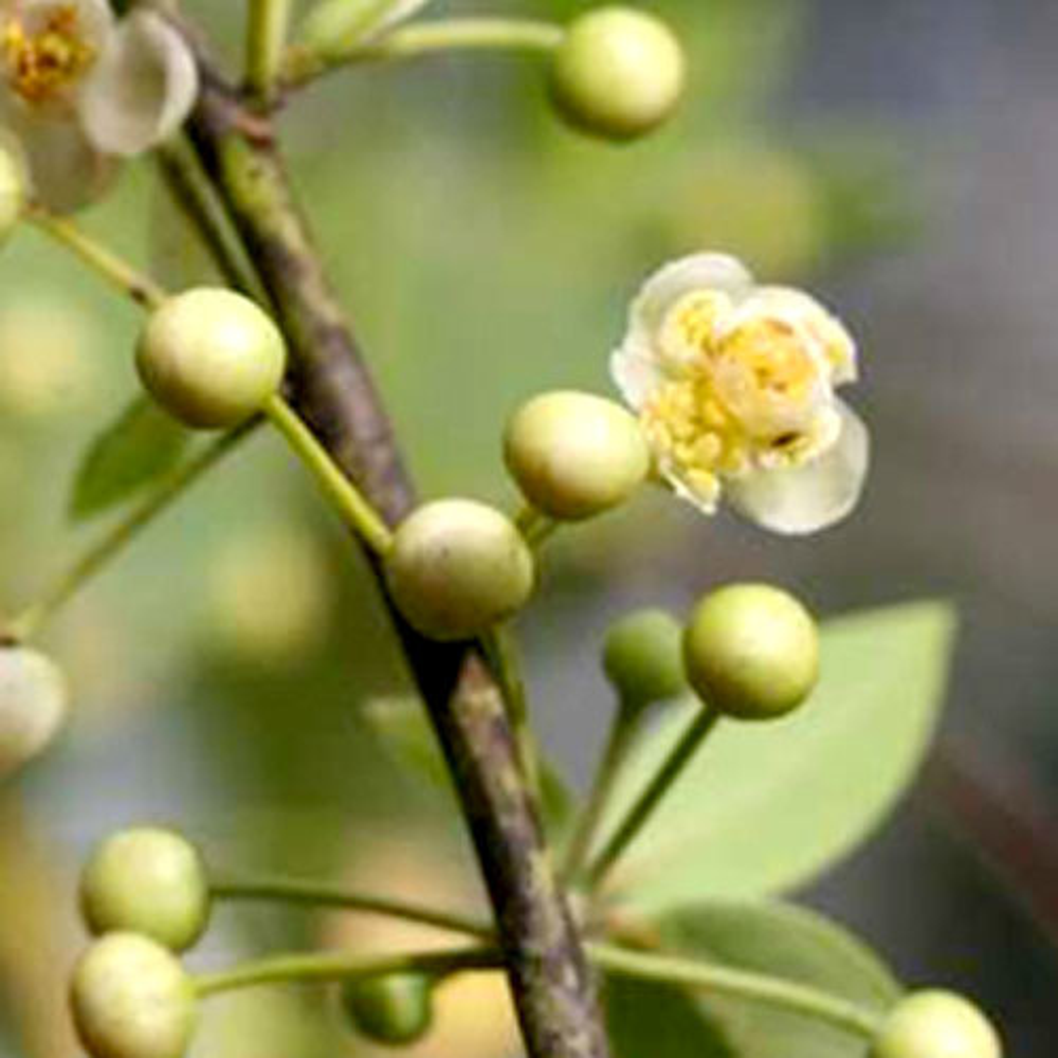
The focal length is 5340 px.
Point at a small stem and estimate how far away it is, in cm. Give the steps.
Location: (343, 968)
Opposite edges: (195, 978), (498, 955)
Apparent size = sqrt((498 - 195)^2 + (978 - 955)^2) = 304 px
Actual size: about 1.6 cm
Distance from the camera = focal length * actual size / apparent size = 5340 * 1.6 / 304 = 28.1 cm
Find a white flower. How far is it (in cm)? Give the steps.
Location: (743, 394)
Opposite edges: (654, 274), (836, 519)
Apparent size = sqrt((836 - 654)^2 + (519 - 274)^2) = 305 px
Actual size: about 1.6 cm
Distance from the camera = focal length * actual size / apparent size = 5340 * 1.6 / 305 = 28.0 cm
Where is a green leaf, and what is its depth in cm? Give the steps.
Location: (794, 769)
Opposite edges: (625, 900), (951, 642)
Apparent size = sqrt((951 - 625)^2 + (900 - 642)^2) = 416 px
Actual size: about 2.7 cm
Distance from the camera = focal length * actual size / apparent size = 5340 * 2.7 / 416 = 34.7 cm
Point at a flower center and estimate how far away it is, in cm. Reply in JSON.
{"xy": [735, 396], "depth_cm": 28.0}
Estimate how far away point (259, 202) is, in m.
0.286
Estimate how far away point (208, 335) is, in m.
0.266
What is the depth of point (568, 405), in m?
0.268
